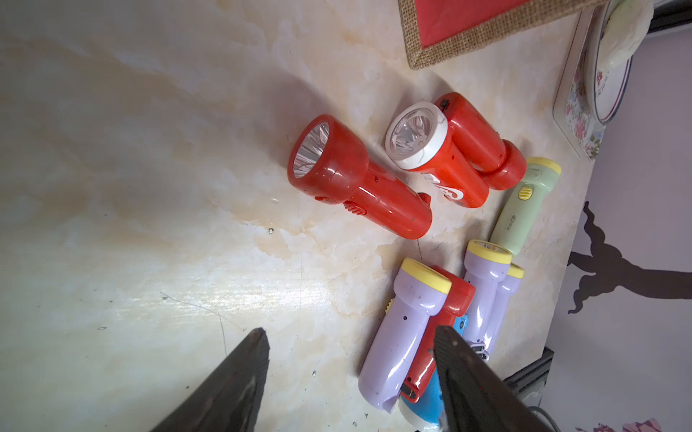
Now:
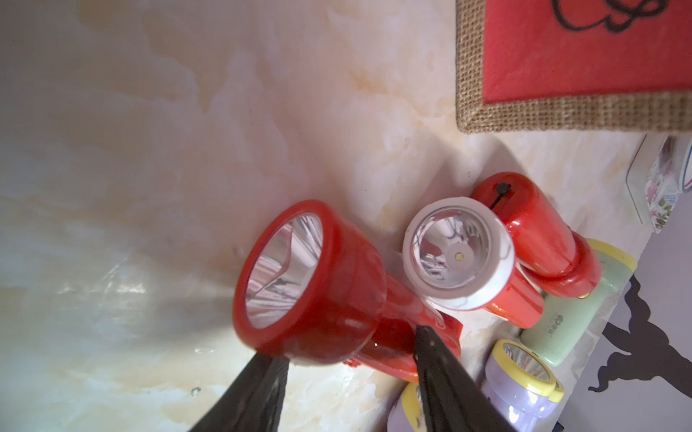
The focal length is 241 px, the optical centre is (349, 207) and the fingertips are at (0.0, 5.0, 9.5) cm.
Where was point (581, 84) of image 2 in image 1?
[468, 22]
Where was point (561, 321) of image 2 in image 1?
[514, 219]
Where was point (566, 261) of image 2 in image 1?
[497, 154]
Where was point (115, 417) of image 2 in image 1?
[230, 237]
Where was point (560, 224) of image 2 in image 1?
[486, 126]
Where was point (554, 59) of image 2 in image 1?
[454, 12]
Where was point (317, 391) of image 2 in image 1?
[342, 251]
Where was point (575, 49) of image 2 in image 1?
[461, 4]
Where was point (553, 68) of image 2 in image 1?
[454, 17]
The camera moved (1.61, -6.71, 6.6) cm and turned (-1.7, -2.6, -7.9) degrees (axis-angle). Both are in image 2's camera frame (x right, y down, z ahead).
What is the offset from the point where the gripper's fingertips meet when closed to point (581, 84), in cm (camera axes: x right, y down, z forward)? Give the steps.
In image 1: (468, 22)
Lens distortion: small
Corrected for the turn = (468, 22) rotated by (1.7, 2.6, 7.9) degrees = (511, 25)
Shift in x = 511 - 581 = -70 px
Pixels from centre = 511 - 349 = 162 px
Depth = (focal length × move right - pixels from centre × move ahead) / shift = (241 × 1.61 - 162 × 6.6) / (-70) = (388.01 - 1069.2) / (-70) = -681.19 / (-70) = 9.7 cm
Right of the camera ≈ 9.4 cm
Down from the camera ≈ -4.7 cm
From the fingertips = (right, down, depth) - fingertips = (9.4, -4.7, 9.7) - (0.0, 5.0, 9.5) = (9.4, -9.7, 0.2) cm
Between the fingers? no
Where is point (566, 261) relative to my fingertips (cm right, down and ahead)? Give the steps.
In image 1: (497, 154)
Lens distortion: small, but non-square pixels can throw off triangulation
Depth ≈ 16.1 cm
Right of the camera ≈ 14.5 cm
Down from the camera ≈ 3.4 cm
From the fingertips = (right, down, depth) - fingertips = (14.5, 3.4, 16.1) - (0.0, 5.0, 9.5) = (14.5, -1.6, 6.6) cm
Between the fingers? no
